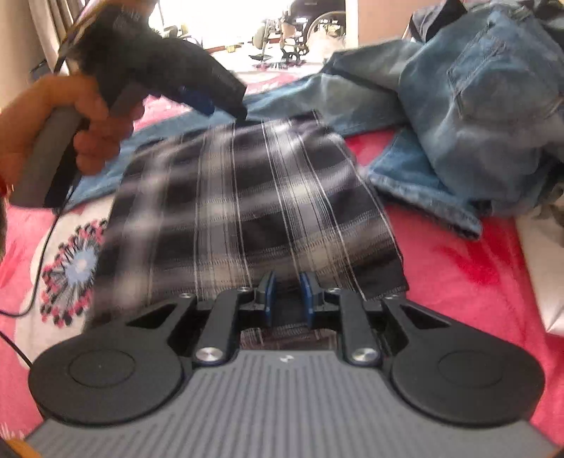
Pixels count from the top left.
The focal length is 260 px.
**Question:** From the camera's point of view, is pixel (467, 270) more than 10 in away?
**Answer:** no

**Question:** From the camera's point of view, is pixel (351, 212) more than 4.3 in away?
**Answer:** yes

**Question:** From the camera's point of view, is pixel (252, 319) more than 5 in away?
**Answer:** no

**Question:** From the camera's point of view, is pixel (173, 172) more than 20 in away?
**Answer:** no

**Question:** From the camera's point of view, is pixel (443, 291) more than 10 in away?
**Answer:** no

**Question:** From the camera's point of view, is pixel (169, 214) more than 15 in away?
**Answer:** no

